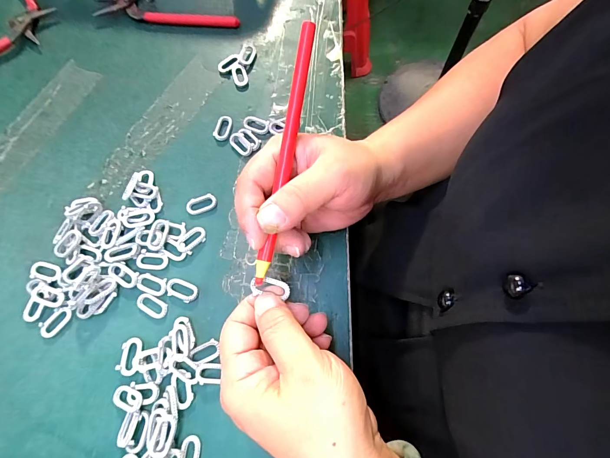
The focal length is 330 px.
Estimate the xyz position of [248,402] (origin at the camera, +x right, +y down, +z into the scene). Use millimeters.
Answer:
(-28, 85, 163)

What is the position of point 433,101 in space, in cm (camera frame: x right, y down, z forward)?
(10.4, -10.3, 26.8)

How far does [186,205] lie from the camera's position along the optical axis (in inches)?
10.80

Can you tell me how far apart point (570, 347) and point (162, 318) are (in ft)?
0.784

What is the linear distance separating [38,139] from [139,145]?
0.096m

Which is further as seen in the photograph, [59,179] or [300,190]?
[59,179]

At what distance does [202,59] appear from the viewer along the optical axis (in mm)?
327

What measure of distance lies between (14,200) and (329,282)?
0.277m

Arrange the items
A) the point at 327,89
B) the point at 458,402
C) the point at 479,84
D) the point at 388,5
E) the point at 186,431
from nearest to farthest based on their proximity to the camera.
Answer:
the point at 458,402
the point at 186,431
the point at 479,84
the point at 327,89
the point at 388,5

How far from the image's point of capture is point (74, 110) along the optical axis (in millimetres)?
314

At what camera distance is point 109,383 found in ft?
0.767

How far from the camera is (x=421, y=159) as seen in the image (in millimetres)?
249

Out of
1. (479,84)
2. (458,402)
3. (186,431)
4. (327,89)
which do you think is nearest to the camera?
(458,402)

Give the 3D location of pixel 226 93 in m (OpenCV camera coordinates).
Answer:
(-0.074, -0.128, 0.312)

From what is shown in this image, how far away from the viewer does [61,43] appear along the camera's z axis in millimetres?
340

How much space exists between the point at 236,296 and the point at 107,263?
0.105 meters

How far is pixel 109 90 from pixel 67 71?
5.2cm

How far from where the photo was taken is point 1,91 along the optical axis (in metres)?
0.325

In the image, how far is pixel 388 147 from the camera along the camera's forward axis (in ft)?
0.772

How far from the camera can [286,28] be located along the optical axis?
1.105 ft

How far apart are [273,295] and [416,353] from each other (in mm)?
106

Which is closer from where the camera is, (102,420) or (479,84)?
(102,420)
